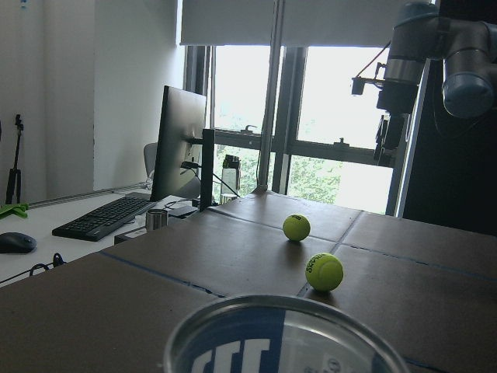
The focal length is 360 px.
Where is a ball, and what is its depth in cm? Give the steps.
Position in the image: (323, 268)
Edge pixels: (324, 252), (324, 291)
Apparent span = 291 - 252 = 39 px
Actual span: about 6.6 cm
Distance from the camera = focal length * actual span / apparent span = 360 * 6.6 / 39 = 60.9 cm
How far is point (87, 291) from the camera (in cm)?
57.2
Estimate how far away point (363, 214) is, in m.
1.22
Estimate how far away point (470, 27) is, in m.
0.67
